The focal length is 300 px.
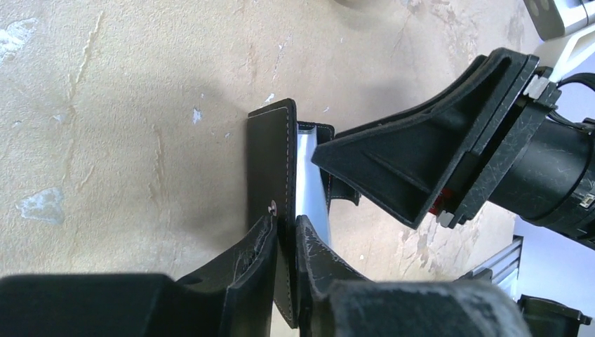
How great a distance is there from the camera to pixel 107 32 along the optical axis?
0.145 metres

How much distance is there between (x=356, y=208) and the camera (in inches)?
11.26

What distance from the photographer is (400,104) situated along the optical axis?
0.312 m

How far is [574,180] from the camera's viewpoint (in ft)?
0.493

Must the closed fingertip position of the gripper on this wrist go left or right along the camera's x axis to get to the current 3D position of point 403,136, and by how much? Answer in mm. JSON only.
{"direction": "right", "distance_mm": 67}

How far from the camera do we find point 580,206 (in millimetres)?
151

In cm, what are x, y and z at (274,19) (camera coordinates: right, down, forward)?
(-1.9, -10.3, 20.4)

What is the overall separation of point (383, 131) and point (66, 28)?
0.544ft

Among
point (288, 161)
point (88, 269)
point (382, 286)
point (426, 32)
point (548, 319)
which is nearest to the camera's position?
point (382, 286)

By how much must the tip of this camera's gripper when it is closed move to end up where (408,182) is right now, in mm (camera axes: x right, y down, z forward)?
(70, -19, 28)

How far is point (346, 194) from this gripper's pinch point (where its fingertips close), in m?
0.118

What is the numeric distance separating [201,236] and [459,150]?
0.157 m

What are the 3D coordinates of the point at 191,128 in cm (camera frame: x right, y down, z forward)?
(-6.5, -2.5, 17.7)

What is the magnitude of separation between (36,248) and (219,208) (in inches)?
3.58

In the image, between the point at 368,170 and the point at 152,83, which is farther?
the point at 368,170

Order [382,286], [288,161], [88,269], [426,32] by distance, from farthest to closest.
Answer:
[426,32], [88,269], [288,161], [382,286]

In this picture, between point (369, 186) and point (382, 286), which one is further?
point (369, 186)

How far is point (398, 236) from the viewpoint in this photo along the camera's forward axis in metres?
0.342

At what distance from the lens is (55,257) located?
14.3 cm

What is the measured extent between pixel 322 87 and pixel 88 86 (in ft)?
0.508

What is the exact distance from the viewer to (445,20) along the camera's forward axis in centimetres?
35.0

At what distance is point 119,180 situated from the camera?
0.156 meters

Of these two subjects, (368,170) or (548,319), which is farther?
(548,319)

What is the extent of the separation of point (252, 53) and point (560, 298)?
2.600 ft

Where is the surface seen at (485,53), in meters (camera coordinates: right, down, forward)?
(0.268, -0.173, 0.436)

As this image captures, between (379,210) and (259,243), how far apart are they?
0.759 feet

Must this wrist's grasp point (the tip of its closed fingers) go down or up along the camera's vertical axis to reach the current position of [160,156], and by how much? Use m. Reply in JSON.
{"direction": "up", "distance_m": 0.033}
